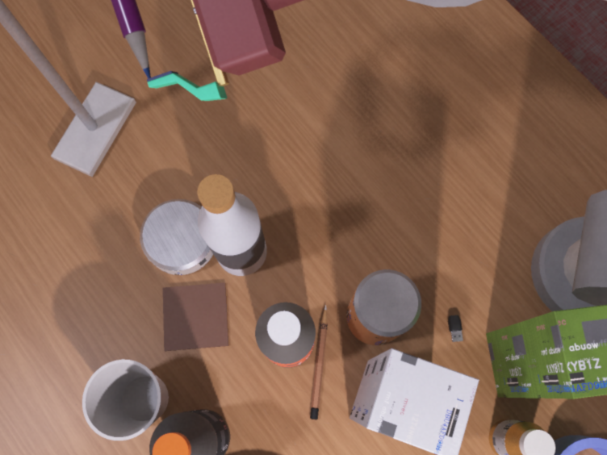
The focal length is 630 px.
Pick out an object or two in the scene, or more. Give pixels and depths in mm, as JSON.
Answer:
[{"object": "pencil", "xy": [319, 367], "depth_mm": 712}, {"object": "can", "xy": [383, 307], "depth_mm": 615}, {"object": "box", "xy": [563, 354], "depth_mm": 522}]

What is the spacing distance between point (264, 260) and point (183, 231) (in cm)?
10.0

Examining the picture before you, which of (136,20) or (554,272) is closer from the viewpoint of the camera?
(136,20)

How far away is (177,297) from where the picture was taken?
73.7 cm

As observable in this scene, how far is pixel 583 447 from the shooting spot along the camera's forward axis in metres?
0.65

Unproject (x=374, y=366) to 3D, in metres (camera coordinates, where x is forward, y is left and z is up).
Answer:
(0.623, -0.069, -0.137)

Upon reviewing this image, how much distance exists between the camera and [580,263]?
0.63 m

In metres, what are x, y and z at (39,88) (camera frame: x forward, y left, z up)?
(0.809, 0.336, 0.178)

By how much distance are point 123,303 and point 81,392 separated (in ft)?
0.35

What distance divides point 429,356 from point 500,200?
0.688 ft

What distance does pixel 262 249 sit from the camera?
2.306ft

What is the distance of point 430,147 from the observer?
31.02 inches

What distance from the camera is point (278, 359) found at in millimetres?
613

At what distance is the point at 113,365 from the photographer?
2.078ft

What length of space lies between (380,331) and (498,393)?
0.19 meters

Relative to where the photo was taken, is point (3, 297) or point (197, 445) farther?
point (3, 297)

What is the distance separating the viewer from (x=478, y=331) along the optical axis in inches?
28.75

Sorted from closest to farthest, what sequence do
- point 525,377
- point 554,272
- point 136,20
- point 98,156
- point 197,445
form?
point 136,20 < point 197,445 < point 525,377 < point 554,272 < point 98,156
